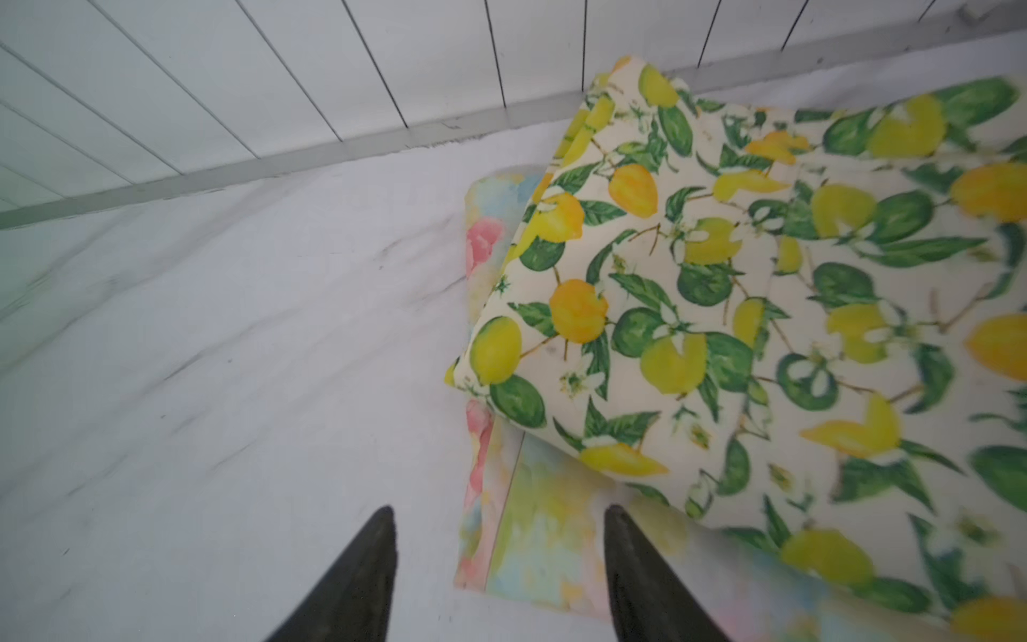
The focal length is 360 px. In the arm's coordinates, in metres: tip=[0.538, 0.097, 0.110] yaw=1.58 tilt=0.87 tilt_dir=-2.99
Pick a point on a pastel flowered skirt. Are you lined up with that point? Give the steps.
Pastel flowered skirt: at (534, 550)
Spot straight below the gripper: (519, 506)
Offset right in the image ≈ 0.005 m
Offset up in the image ≈ -0.014 m
Image right, in the arm's axes = (cos(yaw), sin(yaw)) = (cos(1.58), sin(1.58)) = (-0.009, 1.000)
Image up, in the arm's axes = (-sin(yaw), cos(yaw)) = (-1.000, -0.009)
Move = offset right × image right + offset up × image up = 0.005 × (-0.009, 1.000) + (-0.014) × (-1.000, -0.009) = (0.014, 0.005) m
Target = tip + move = (0.538, 0.097) + (0.014, 0.005) = (0.552, 0.102) m
Length of the move = √(0.014² + 0.005²) = 0.015 m
Lined up (within 0.02 m)? 0.015 < 0.02, so yes
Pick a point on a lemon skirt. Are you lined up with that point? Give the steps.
Lemon skirt: at (779, 311)
Spot straight below the gripper: (519, 506)
Offset right in the image ≈ 0.103 m
Offset up in the image ≈ 0.064 m
Image right, in the arm's axes = (cos(yaw), sin(yaw)) = (cos(1.58), sin(1.58)) = (-0.009, 1.000)
Image up, in the arm's axes = (-sin(yaw), cos(yaw)) = (-1.000, -0.009)
Move = offset right × image right + offset up × image up = 0.103 × (-0.009, 1.000) + 0.064 × (-1.000, -0.009) = (-0.065, 0.102) m
Target = tip + move = (0.538, 0.097) + (-0.065, 0.102) = (0.473, 0.199) m
Length of the move = √((-0.065)² + 0.102²) = 0.121 m
Lined up (within 0.02 m)? 0.121 ≥ 0.02, so no
